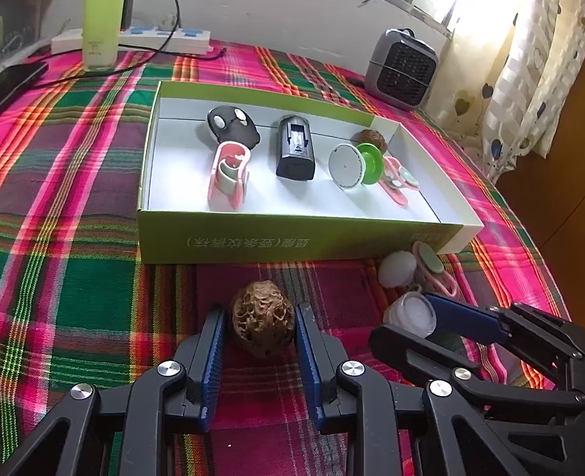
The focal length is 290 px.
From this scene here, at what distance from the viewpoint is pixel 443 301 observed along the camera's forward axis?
14.8 cm

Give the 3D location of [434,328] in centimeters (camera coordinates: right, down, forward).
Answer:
(8.4, 5.2, 15.1)

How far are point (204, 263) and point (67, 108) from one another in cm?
20.6

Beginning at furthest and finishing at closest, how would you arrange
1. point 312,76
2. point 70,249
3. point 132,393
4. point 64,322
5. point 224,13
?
point 224,13 → point 312,76 → point 70,249 → point 64,322 → point 132,393

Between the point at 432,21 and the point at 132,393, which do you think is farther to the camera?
the point at 432,21

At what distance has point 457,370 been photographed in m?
0.089

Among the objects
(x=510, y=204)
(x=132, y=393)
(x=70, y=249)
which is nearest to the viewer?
(x=132, y=393)

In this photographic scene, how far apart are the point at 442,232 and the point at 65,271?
22.2cm

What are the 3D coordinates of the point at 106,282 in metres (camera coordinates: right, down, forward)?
(-0.085, 0.021, 0.115)

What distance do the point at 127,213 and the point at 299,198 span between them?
0.109 m

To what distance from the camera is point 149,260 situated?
0.125 meters

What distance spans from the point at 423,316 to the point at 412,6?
73.8 centimetres

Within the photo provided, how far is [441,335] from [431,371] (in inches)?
3.04

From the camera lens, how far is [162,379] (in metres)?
0.069

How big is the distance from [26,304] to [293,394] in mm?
129

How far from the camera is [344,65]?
0.603 meters

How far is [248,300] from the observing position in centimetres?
11.0

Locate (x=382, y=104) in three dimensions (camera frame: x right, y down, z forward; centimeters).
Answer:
(15.5, -22.0, 43.8)

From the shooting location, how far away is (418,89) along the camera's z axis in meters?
0.429

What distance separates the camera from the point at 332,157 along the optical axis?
0.706 feet

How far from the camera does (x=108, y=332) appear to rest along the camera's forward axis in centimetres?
10.2

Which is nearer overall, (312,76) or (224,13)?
(312,76)
